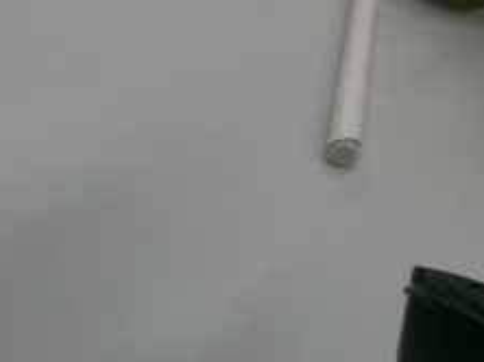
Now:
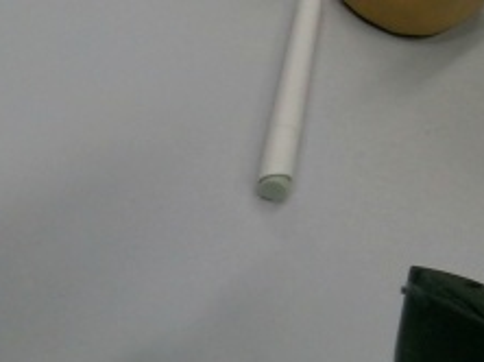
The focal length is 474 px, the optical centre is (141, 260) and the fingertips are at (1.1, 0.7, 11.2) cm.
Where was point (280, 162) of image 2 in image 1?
[348, 128]
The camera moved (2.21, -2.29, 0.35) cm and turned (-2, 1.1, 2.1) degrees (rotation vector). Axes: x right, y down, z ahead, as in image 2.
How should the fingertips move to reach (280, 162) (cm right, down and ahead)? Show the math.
In image 1: (348, 128)
Lens distortion: small
Without the rotation = (348, 128) rotated by (2, -1.1, -2.1) degrees = (334, 104)
Shift in y = 104 - 162 = -58 px
Pixels from centre = 104 - 260 = -156 px
Depth = (focal length * move down - pixels from centre * move ahead) / shift = (474 * (-2.29) - (-156) * 0.35) / (-58) = (-1085.46 - (-54.6)) / (-58) = -1030.86 / (-58) = 17.8 cm
Right of the camera = (x - centre x) * depth / focal length = (280 - 141) * 17.8 / 474 = 5.2 cm
Down from the camera = (y - centre y) * depth / focal length = (162 - 260) * 17.8 / 474 = -3.7 cm
From the fingertips = (right, down, depth) - fingertips = (5.2, -3.7, 17.8) - (1.1, 0.7, 11.2) = (4.1, -4.4, 6.6) cm
Would closing now pinch that exact spot? no
